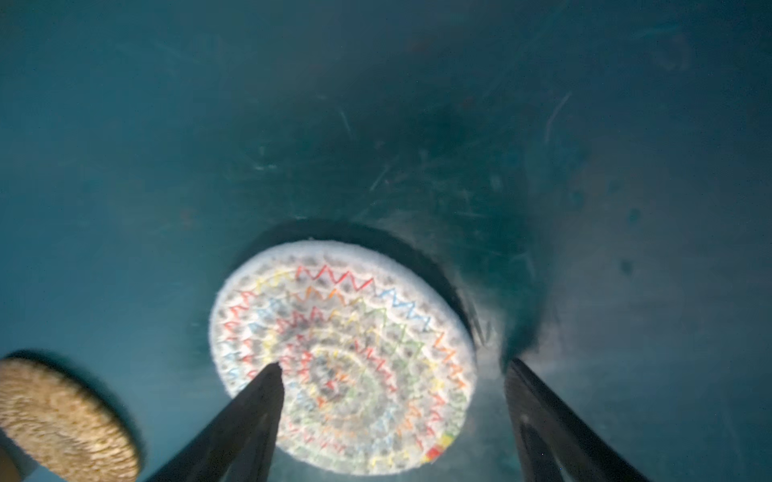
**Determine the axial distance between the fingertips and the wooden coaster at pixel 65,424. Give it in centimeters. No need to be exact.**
about 4 centimeters

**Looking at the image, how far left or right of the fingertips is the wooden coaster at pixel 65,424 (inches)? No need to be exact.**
8 inches to the left

